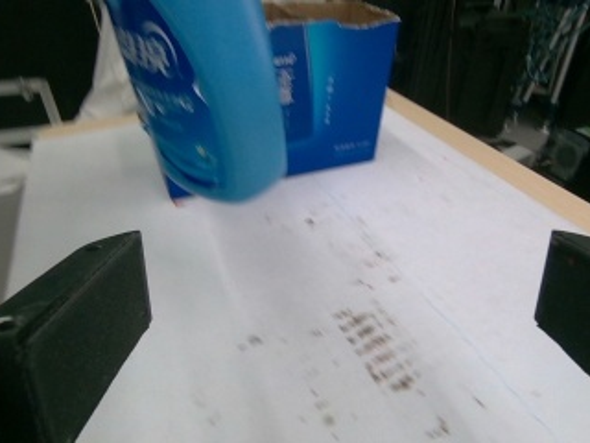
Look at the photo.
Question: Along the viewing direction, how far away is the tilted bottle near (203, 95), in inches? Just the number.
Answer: 6.1

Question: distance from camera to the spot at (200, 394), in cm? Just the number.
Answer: 25.0

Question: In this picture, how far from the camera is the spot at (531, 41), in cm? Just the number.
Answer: 197.5

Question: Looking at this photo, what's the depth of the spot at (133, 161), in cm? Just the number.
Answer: 48.3

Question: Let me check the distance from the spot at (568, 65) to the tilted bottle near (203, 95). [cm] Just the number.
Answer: 246.1

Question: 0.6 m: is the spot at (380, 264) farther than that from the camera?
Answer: No

